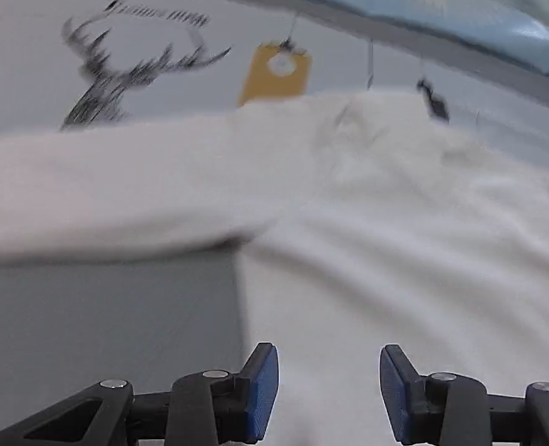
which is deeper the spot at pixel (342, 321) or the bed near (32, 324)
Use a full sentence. Of the spot at pixel (342, 321) and the bed near (32, 324), the camera is farther from the spot at pixel (342, 321).
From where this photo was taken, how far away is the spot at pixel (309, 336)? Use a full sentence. The range from the camera to the spot at pixel (309, 336) is 31.3 cm.
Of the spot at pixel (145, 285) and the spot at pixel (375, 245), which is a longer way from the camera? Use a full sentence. Checking the spot at pixel (145, 285) against the spot at pixel (375, 245), the farther from the camera turns out to be the spot at pixel (375, 245).
